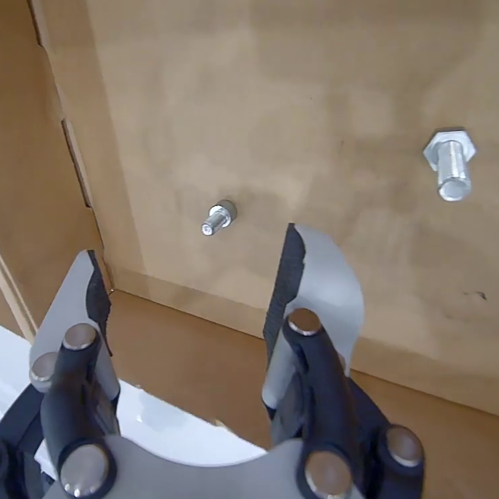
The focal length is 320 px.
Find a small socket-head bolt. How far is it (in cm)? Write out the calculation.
Location: (218, 217)
Opposite edges: (203, 233), (233, 203)
Span in the image = √((233 − 203)² + (233 − 203)²) = 42 px
Real span ≈ 2.1 cm
Distance from the camera = focal length × real span / span in the image = 320 × 2.1 / 42 = 16.0 cm
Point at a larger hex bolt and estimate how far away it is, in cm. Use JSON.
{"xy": [452, 170], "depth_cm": 8.4}
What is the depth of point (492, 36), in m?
0.086
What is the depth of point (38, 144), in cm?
17.4
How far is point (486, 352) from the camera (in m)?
0.137
